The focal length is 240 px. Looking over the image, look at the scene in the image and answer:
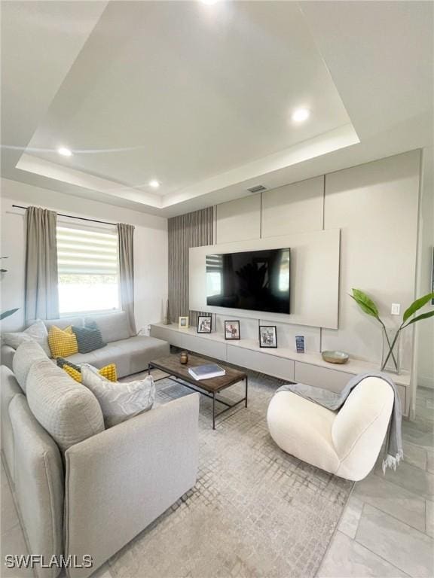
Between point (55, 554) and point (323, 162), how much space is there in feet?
11.4

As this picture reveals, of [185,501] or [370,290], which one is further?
[370,290]

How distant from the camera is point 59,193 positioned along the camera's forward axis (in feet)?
11.3

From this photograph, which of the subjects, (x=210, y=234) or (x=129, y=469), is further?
(x=210, y=234)

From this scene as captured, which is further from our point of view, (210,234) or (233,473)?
(210,234)

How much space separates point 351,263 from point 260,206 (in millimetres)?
1503

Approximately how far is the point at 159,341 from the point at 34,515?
111 inches

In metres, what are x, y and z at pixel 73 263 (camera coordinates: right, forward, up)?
(-2.21, 3.64, 0.40)

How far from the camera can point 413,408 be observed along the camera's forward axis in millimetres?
2371

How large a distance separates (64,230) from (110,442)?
11.2ft

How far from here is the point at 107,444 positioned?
1091 millimetres

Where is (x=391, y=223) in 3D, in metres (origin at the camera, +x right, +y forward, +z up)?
(1.80, 2.44, 0.68)

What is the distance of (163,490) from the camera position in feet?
4.46

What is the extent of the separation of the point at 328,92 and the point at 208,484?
3035 millimetres

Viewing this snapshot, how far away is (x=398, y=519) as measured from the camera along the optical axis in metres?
1.43

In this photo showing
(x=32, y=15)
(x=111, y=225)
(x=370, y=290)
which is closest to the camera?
(x=32, y=15)

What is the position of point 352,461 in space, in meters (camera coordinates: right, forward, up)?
(0.89, 1.55, -1.13)

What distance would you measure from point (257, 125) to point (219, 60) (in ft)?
2.48

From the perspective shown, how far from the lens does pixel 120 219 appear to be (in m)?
4.15

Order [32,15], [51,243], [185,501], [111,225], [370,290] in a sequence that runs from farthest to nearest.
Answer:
[111,225], [51,243], [370,290], [185,501], [32,15]

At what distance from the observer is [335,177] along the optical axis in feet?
9.09

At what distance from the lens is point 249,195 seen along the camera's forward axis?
3545 mm

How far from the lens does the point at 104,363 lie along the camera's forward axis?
3074mm
